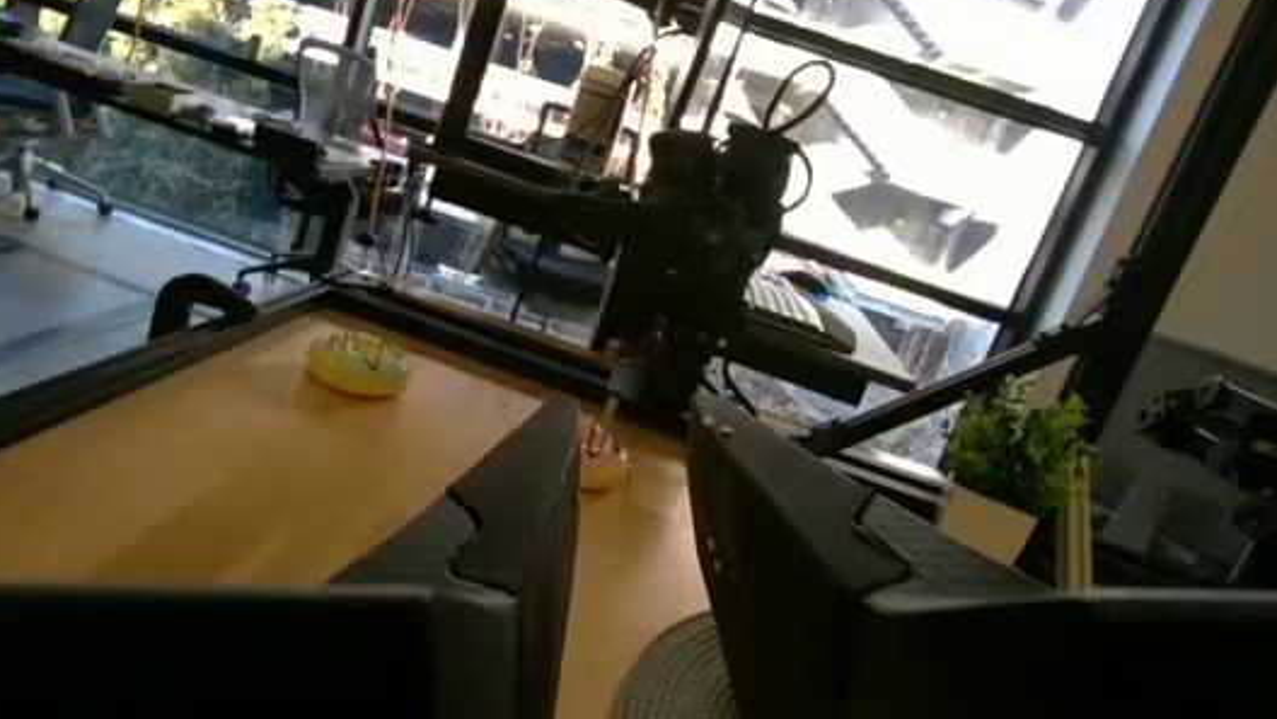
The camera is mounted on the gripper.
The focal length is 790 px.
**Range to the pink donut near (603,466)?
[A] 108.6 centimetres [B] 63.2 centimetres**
B

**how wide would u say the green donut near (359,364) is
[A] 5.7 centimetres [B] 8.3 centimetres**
B

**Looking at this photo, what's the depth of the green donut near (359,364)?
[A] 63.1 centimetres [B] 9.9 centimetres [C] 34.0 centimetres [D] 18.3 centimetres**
A

